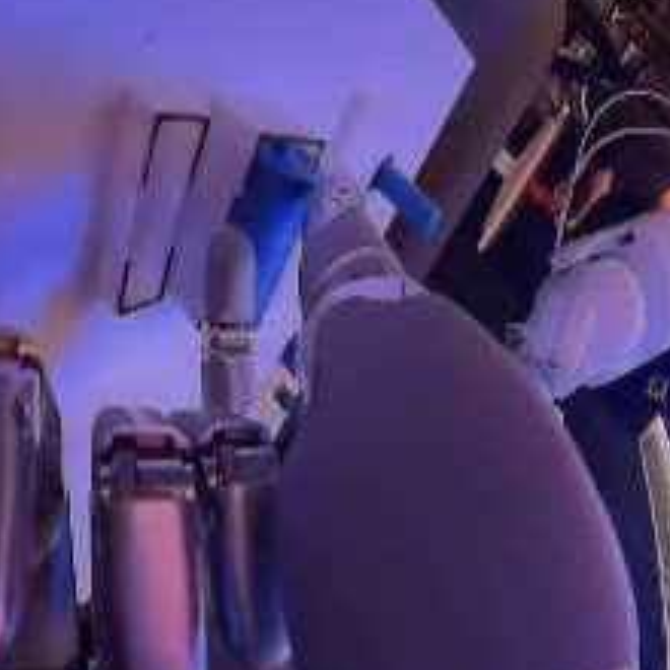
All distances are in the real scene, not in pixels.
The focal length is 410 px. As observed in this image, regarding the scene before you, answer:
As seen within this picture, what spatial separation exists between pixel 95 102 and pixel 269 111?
2.68 inches

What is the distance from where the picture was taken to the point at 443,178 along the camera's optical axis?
0.407 metres

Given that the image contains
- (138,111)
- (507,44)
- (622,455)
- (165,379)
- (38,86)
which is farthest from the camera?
(622,455)

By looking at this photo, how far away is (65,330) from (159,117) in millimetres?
67

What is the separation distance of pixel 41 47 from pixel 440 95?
10.00 inches

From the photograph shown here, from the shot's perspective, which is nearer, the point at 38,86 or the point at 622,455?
the point at 38,86

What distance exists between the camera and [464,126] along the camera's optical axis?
14.30 inches

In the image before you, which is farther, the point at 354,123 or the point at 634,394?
the point at 634,394

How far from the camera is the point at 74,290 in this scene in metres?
0.112

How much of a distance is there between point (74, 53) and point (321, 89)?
10.3cm

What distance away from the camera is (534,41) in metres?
0.408

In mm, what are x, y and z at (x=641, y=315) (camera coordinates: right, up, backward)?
(297, 19, -340)

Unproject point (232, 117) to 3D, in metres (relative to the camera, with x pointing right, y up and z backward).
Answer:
(-0.028, 0.050, -0.109)

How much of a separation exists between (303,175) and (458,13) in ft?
0.545

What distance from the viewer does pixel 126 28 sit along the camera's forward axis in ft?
0.264

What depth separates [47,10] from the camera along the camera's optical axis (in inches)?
2.45

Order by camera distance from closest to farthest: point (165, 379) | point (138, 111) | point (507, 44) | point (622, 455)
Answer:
point (138, 111), point (165, 379), point (507, 44), point (622, 455)

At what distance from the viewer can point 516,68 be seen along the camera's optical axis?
0.409 meters

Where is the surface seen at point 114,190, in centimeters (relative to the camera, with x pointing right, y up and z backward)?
(-6.2, 3.4, -10.4)

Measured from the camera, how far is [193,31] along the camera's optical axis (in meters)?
0.096

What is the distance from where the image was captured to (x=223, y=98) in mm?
120

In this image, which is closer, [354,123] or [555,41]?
[354,123]

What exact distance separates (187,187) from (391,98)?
14.1cm
